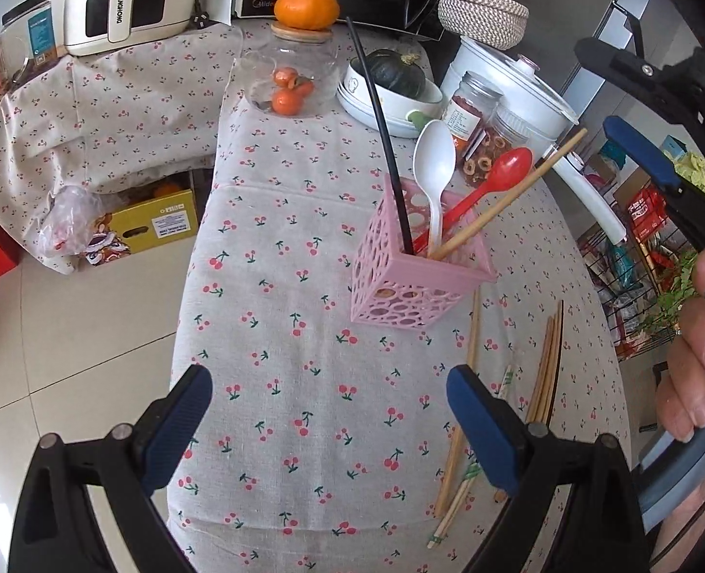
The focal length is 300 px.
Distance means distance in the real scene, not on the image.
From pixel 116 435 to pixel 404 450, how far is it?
0.663ft

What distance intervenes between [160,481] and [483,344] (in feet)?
0.936

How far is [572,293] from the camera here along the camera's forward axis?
1.210 ft

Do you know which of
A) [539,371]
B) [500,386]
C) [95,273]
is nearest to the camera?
[500,386]

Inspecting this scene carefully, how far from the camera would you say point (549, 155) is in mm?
385

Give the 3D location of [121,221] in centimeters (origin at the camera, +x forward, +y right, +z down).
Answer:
(42.1, -42.5, -12.2)

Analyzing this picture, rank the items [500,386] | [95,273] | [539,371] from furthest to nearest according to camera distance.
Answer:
[95,273]
[539,371]
[500,386]

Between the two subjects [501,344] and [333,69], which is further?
[333,69]

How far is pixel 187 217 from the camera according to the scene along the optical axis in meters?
0.512

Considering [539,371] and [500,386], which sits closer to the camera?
[500,386]

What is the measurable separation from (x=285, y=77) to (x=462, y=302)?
0.356m

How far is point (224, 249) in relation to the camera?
0.239 meters

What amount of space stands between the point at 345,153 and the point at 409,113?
109mm

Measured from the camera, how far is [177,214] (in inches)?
19.35

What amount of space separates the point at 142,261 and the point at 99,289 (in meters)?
0.115

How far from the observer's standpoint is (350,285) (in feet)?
0.859

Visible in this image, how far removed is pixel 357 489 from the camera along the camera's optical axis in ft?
0.589

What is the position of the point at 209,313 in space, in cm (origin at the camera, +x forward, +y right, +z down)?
(21.2, -11.0, 2.1)

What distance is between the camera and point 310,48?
28.8cm

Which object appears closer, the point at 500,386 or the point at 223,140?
the point at 500,386

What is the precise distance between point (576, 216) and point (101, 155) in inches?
75.10

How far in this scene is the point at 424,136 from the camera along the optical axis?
18.1cm

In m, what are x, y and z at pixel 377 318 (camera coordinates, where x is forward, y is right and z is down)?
(0.238, 0.020, 0.025)
